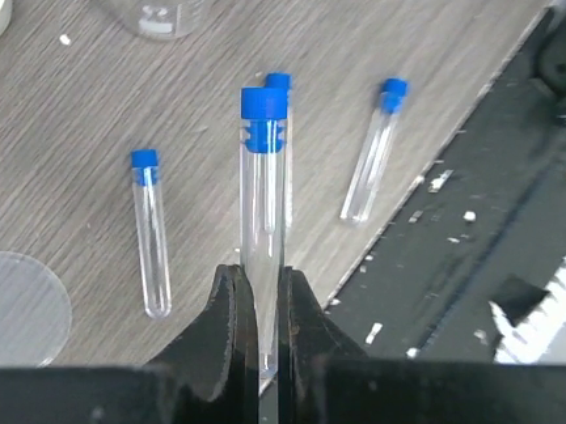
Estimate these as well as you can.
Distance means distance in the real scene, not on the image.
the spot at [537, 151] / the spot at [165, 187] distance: 22 centimeters
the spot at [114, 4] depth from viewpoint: 23 centimeters
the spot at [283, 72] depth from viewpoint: 27 centimeters
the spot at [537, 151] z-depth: 31 centimeters
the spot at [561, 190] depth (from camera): 32 centimeters
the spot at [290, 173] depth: 28 centimeters
